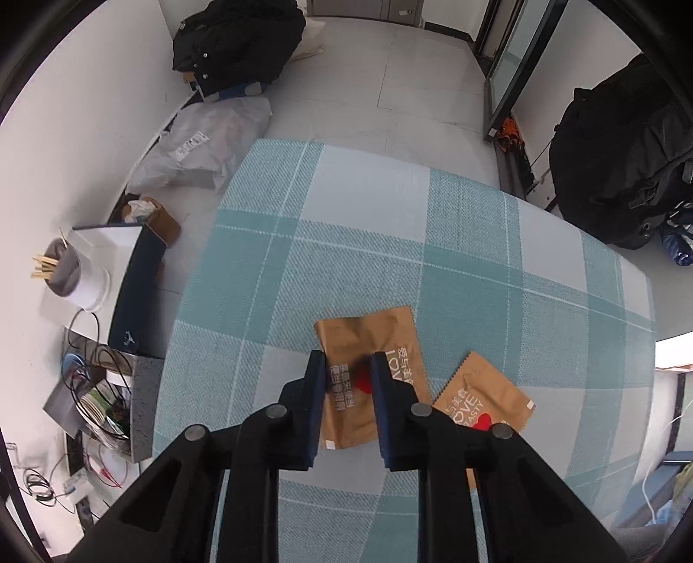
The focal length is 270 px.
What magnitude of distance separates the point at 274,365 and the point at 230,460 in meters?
0.068

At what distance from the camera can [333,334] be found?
0.123 m

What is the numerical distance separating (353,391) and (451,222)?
0.115 m

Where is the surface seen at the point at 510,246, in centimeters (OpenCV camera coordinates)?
(11.0, -3.3, 15.2)

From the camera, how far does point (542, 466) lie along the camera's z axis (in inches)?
1.80

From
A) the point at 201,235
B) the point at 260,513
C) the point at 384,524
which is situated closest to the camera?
the point at 260,513

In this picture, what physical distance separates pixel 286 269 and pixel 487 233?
128 mm

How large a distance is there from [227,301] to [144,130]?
90.9cm

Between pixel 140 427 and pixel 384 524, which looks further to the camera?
pixel 140 427

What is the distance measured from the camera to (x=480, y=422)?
0.121m

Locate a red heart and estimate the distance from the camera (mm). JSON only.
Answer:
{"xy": [363, 383], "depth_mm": 120}

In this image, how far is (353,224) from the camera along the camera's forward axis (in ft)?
0.495

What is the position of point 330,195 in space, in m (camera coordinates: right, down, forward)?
(-0.009, -0.061, 0.156)

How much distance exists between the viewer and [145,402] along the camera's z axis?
42.5cm

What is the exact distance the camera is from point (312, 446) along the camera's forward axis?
70mm

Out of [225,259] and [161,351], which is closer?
[225,259]

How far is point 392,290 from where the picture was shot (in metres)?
0.142

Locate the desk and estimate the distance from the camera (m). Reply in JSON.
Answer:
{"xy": [390, 225], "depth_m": 0.152}

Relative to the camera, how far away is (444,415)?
73mm
